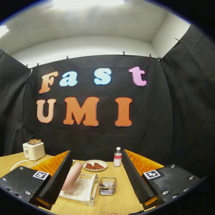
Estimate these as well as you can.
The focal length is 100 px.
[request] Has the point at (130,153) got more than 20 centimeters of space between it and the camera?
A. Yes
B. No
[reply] B
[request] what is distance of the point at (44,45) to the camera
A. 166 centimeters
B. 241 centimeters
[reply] A
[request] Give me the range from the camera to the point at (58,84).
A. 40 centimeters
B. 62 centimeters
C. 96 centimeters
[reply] C
